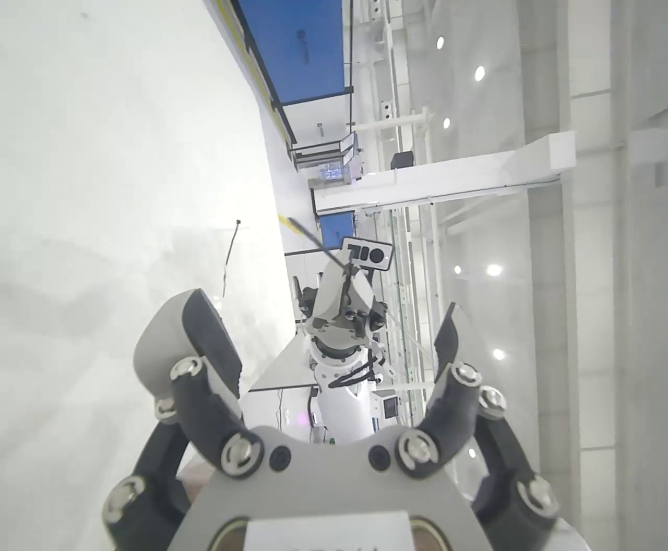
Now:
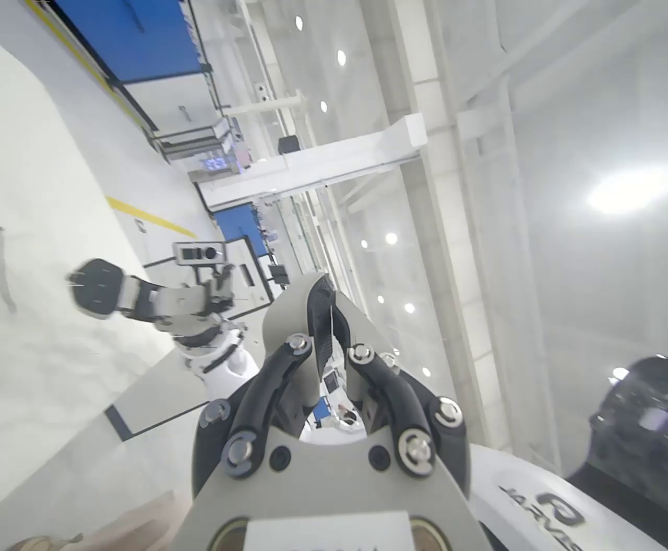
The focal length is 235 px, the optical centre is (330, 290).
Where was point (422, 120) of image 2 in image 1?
[573, 140]
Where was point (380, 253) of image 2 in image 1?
[474, 282]
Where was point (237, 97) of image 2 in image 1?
[362, 115]
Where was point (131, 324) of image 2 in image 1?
[273, 311]
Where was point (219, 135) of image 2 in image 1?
[343, 149]
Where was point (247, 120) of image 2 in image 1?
[366, 136]
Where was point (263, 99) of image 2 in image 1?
[386, 117]
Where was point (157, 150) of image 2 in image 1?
[292, 160]
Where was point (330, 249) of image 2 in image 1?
[418, 268]
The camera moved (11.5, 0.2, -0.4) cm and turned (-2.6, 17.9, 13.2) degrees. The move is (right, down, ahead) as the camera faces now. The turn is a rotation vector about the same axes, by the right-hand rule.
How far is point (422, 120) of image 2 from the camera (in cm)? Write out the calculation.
Same point in image 1: (573, 140)
Lens distortion: too large to triangulate
Estimated depth ≈ 295.3 cm
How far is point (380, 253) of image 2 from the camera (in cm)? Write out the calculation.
Same point in image 1: (474, 282)
Lens distortion: small
Without the rotation = (474, 282) rotated by (2.6, -17.9, -13.2) degrees = (382, 252)
Shift in x = 382 − 380 = 2 px, too small to triangulate
Estimated depth ≈ 465.3 cm
